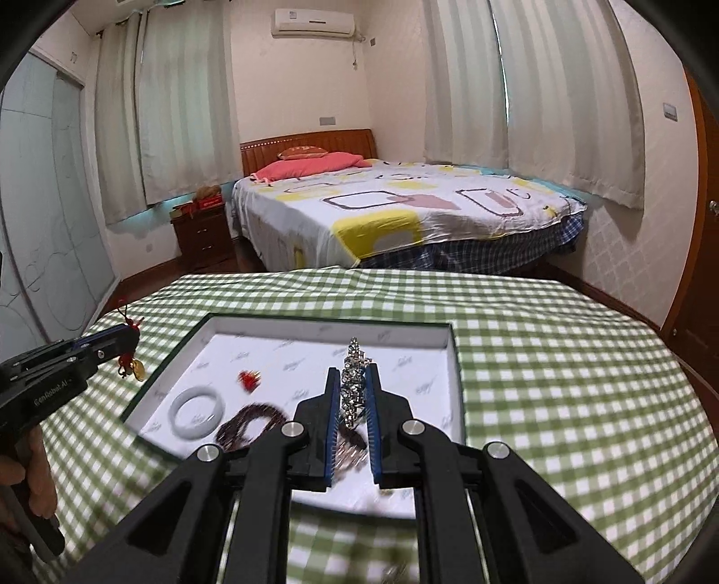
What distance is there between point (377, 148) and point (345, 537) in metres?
3.044

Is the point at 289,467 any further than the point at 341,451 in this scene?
No

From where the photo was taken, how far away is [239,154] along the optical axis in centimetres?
196.2

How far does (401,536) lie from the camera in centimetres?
14.5

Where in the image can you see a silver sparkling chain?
(351,386)

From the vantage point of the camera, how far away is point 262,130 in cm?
206.3

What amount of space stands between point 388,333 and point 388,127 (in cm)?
268.7

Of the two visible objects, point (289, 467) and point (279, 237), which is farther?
point (279, 237)

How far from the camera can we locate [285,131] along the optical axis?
2164 mm

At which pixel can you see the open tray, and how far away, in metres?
(323, 325), 0.332 metres

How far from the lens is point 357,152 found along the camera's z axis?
8.273ft

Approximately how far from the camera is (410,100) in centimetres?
188.1

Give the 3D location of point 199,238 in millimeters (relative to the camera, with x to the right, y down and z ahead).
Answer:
(-1202, -550, 1905)

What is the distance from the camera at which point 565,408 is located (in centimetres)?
20.7

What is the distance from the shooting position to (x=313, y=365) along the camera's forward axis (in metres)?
0.309

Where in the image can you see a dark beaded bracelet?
(249,427)

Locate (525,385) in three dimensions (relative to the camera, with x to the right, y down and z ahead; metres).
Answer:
(0.187, 0.083, 0.245)

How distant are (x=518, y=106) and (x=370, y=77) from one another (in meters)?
1.800

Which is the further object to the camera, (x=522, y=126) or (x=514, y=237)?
(x=522, y=126)

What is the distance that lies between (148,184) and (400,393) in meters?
2.478

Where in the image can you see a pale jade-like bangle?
[198,416]
